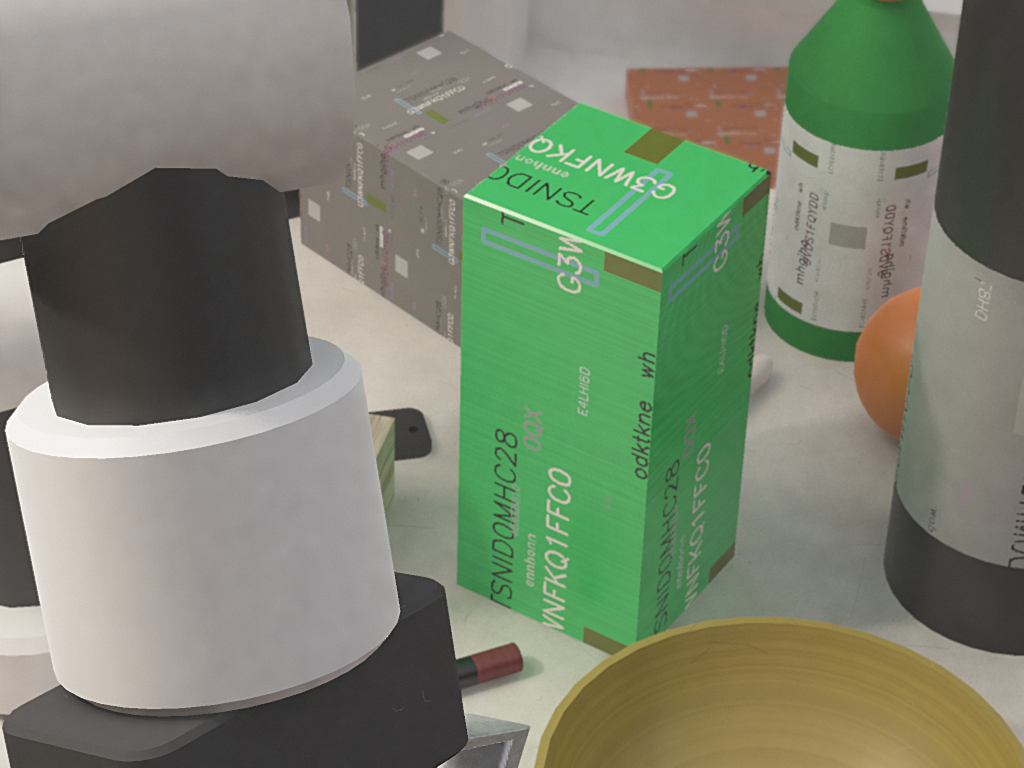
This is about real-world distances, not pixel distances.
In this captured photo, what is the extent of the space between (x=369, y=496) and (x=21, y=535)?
1.218 feet

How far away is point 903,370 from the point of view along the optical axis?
1.013 m

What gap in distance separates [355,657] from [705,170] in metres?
0.382

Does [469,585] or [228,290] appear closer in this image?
[228,290]

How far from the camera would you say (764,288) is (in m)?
1.130

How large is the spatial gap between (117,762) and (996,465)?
0.456 metres

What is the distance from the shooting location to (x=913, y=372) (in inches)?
36.79

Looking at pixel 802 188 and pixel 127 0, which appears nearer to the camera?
pixel 127 0

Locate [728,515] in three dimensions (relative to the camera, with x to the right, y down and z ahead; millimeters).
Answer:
(77, 47, 974)

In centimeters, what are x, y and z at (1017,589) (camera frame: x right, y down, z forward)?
(17.3, 7.0, 93.9)

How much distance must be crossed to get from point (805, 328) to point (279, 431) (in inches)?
23.18

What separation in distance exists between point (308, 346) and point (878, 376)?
19.89 inches

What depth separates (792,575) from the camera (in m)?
0.988

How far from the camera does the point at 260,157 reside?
0.518 metres

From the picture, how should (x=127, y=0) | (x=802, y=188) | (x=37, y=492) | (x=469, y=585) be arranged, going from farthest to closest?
(x=802, y=188) → (x=469, y=585) → (x=37, y=492) → (x=127, y=0)

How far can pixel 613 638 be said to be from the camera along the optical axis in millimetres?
945

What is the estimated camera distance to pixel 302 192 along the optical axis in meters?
1.129

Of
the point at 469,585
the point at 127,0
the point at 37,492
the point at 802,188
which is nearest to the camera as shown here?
the point at 127,0

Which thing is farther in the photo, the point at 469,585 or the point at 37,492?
the point at 469,585

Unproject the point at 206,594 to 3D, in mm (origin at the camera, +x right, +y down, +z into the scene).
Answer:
(-58, 40, 525)

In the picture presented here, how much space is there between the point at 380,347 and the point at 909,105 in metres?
0.230

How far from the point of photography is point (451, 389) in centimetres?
107.0

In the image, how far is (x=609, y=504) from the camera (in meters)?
0.913
